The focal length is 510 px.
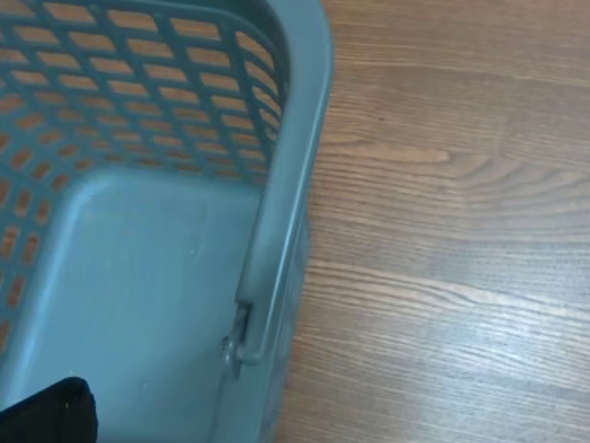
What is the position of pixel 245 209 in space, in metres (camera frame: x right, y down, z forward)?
(-0.043, -0.011, 0.474)

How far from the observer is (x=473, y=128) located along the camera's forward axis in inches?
18.54

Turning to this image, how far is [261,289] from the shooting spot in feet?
0.58

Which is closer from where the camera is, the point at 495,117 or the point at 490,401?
the point at 490,401

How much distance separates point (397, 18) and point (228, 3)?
33.2 centimetres

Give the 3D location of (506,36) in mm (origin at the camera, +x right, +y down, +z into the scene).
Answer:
(212, -186, 491)

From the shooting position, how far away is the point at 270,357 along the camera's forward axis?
18.0 cm

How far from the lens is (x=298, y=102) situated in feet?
0.64

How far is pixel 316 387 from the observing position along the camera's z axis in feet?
1.42

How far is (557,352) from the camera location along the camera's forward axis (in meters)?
0.40

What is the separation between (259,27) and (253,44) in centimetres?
4.6

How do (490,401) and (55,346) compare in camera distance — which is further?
(55,346)

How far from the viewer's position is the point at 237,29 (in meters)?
0.25

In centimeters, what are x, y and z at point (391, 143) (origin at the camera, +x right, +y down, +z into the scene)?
(9.3, -7.4, 48.1)

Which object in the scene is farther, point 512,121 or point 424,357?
point 512,121

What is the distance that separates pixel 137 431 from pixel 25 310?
145mm

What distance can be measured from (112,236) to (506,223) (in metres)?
0.36

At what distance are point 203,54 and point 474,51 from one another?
309 mm

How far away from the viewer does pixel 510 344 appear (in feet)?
1.35

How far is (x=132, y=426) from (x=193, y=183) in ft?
0.71

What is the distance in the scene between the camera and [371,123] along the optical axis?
0.49 metres

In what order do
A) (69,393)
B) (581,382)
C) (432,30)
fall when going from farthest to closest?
(432,30)
(581,382)
(69,393)

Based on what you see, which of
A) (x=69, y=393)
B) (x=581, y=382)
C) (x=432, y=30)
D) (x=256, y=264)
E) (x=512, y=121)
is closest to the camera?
(x=69, y=393)
